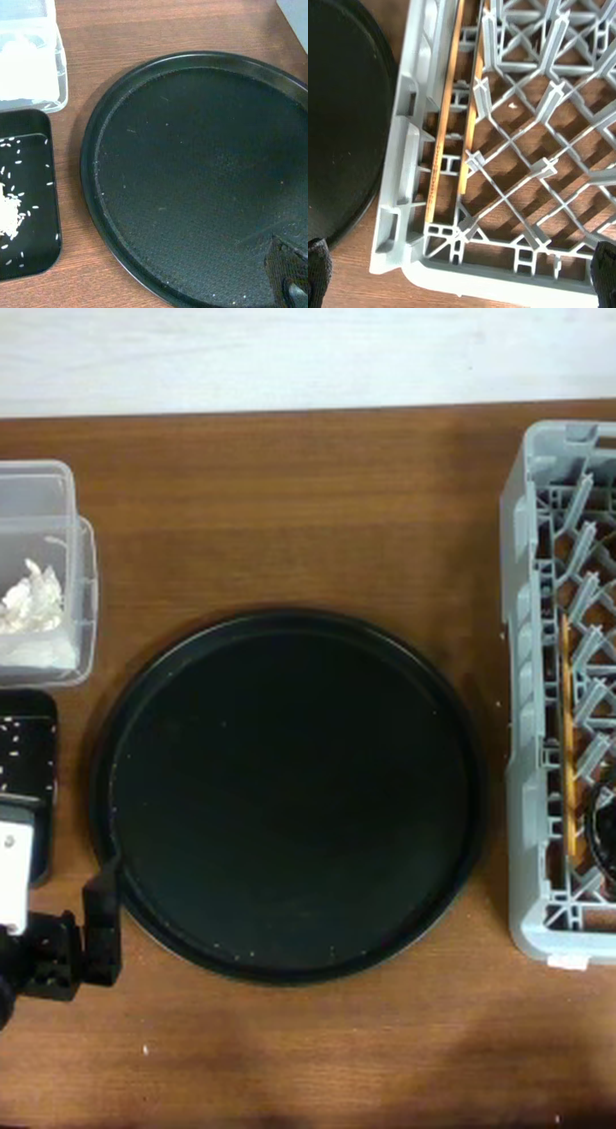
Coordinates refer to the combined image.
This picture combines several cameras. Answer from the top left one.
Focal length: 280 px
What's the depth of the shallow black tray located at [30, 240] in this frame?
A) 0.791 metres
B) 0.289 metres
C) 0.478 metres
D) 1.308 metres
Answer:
B
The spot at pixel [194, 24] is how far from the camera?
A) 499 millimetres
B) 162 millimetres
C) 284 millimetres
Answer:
A
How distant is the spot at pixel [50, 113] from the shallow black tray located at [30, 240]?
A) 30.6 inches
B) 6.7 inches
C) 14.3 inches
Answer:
B
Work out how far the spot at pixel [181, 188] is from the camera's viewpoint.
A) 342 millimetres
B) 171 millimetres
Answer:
A
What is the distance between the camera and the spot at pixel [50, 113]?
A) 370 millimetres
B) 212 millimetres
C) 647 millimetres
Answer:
A
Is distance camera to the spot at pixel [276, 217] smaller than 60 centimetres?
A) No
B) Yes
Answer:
B
